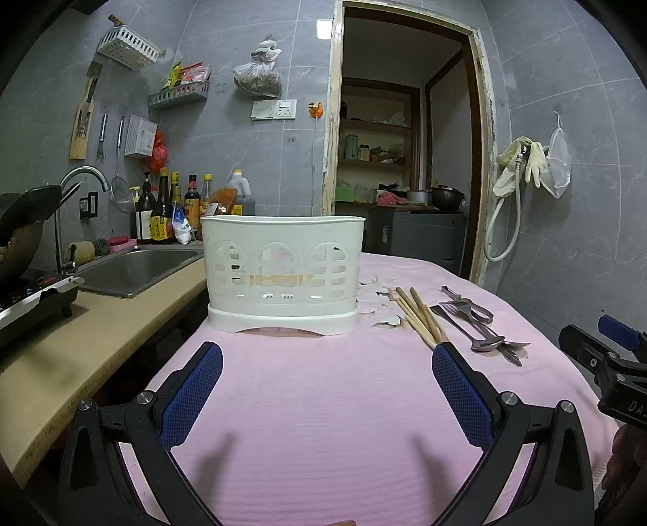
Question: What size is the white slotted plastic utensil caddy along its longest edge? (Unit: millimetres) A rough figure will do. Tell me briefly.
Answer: It comes to about 176 mm.

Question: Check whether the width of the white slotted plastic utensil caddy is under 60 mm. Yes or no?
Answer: No

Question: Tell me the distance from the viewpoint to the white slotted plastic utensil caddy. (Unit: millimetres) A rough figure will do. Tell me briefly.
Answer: I'd say 252 mm.

